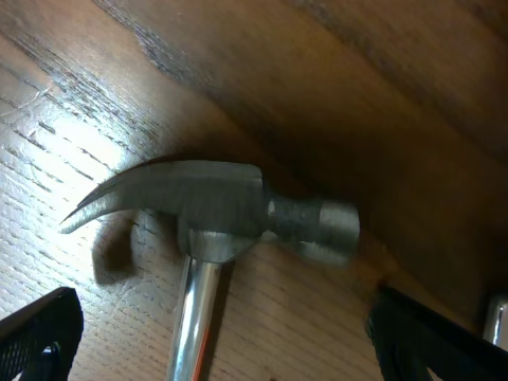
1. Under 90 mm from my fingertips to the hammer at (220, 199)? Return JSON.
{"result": true}
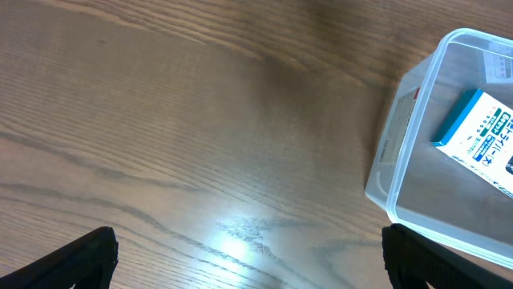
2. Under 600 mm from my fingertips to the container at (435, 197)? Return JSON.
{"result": true}
